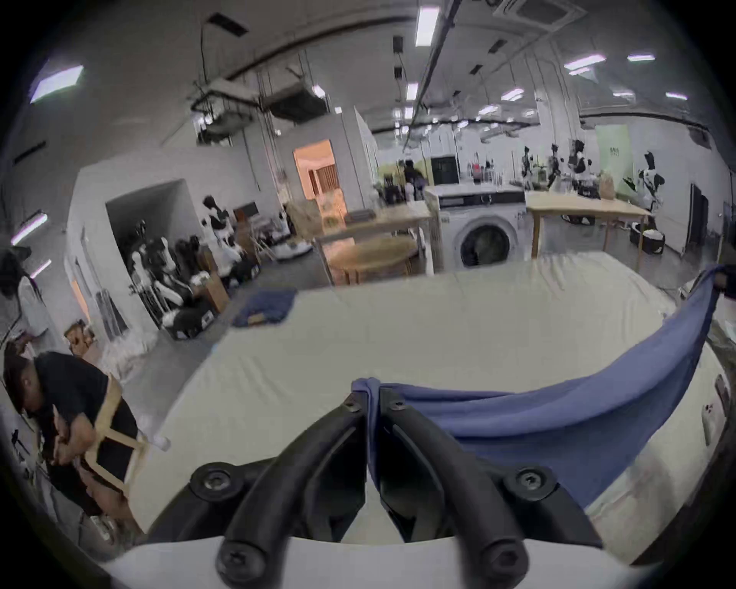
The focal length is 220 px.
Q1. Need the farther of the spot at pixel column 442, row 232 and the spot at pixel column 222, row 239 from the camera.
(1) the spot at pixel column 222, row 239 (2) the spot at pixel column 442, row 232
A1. (1) the spot at pixel column 222, row 239

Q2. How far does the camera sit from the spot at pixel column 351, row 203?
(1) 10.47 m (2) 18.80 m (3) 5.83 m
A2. (3) 5.83 m

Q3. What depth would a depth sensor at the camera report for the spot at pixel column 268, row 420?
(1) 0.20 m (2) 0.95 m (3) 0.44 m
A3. (3) 0.44 m

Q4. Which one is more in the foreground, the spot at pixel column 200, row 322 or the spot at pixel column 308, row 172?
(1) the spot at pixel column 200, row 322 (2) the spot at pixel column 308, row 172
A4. (1) the spot at pixel column 200, row 322

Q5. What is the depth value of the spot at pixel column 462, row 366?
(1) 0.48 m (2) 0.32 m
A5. (1) 0.48 m

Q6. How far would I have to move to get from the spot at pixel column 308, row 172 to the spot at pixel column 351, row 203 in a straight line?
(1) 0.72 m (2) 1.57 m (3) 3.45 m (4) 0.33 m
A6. (2) 1.57 m

